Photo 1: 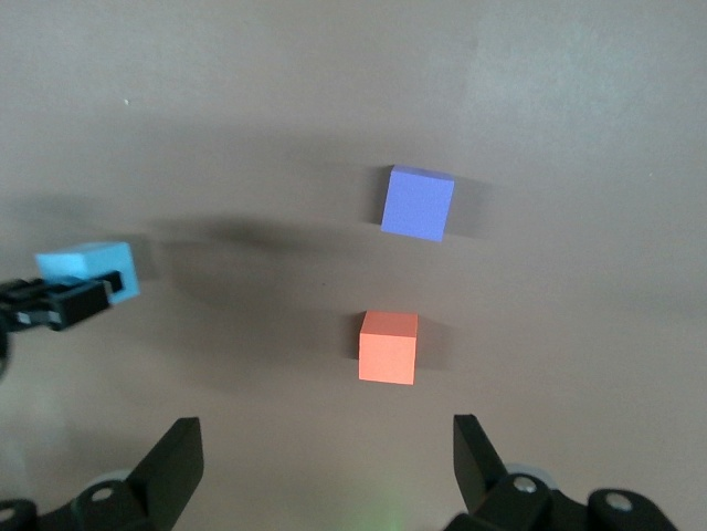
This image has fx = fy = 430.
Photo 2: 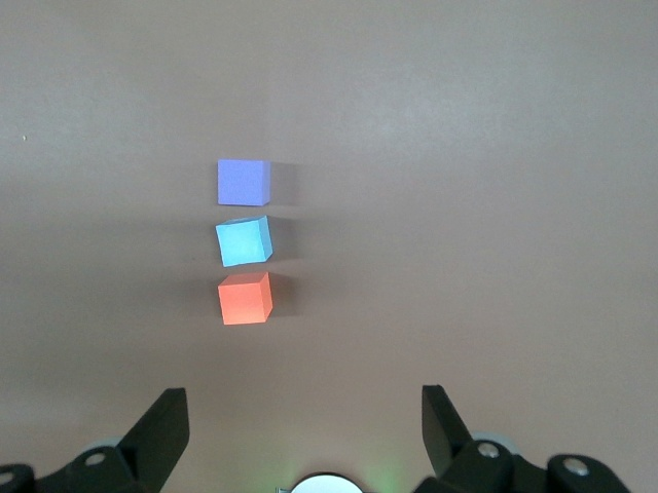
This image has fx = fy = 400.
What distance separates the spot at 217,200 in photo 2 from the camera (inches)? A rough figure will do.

24 inches

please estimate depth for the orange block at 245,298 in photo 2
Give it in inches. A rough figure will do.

23 inches

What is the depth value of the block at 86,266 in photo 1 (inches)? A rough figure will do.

17 inches

